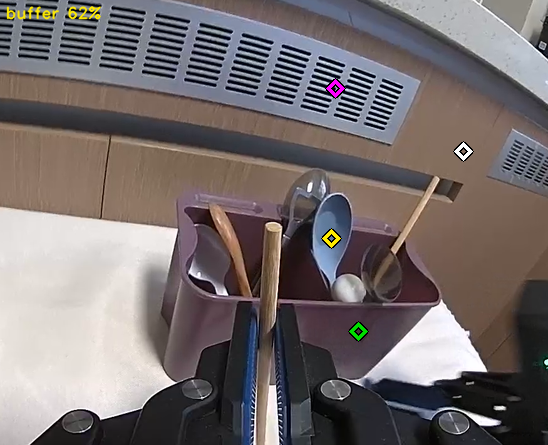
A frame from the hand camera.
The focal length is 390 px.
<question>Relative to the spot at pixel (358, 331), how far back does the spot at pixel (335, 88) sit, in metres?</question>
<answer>0.103</answer>
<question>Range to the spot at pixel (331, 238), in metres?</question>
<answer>0.280</answer>
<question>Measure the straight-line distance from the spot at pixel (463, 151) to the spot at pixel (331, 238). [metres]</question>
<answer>0.286</answer>
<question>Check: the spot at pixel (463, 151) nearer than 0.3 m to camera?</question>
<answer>nope</answer>
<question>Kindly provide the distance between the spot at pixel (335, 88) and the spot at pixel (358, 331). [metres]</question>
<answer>0.227</answer>
